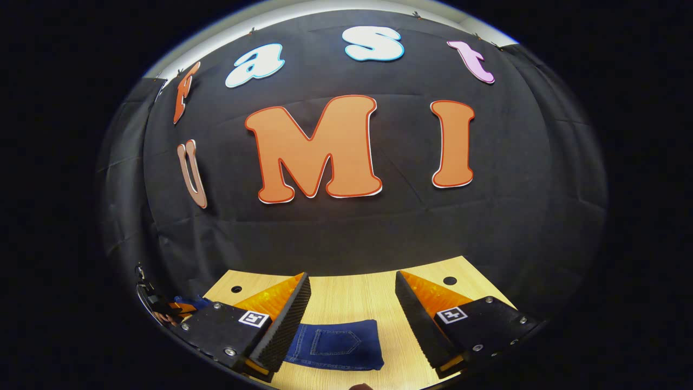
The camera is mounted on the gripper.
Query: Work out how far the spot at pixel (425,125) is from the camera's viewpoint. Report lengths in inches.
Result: About 15.8 inches
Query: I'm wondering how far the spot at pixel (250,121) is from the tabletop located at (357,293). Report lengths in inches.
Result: About 28.3 inches
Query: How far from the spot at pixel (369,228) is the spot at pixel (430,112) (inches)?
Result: About 17.2 inches
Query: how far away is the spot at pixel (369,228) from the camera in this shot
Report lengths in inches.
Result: About 20.9 inches
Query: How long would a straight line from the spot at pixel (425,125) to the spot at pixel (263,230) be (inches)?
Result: About 24.6 inches
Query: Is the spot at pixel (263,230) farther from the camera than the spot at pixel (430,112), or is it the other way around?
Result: The spot at pixel (263,230)
